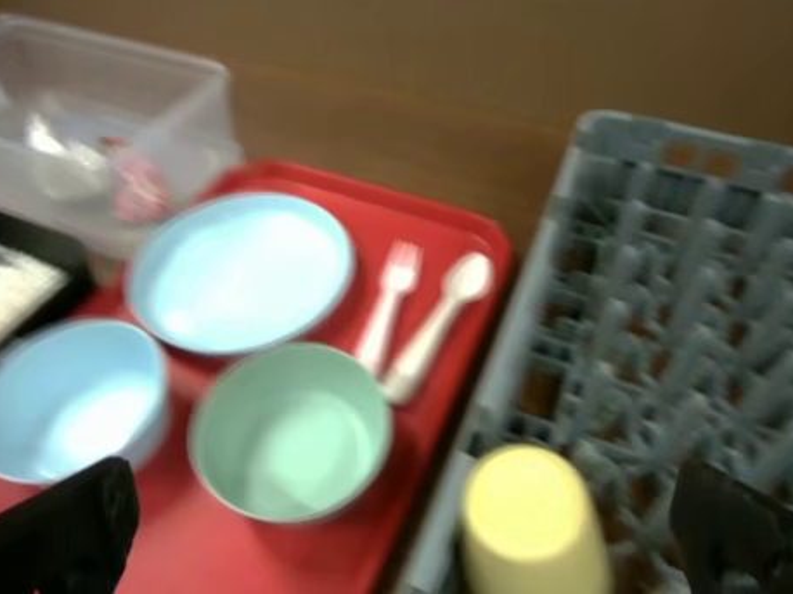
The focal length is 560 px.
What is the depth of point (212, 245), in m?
0.52
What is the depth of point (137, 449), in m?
0.36
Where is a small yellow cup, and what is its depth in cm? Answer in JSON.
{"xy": [537, 523], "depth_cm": 24.6}
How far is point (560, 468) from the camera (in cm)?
26.1
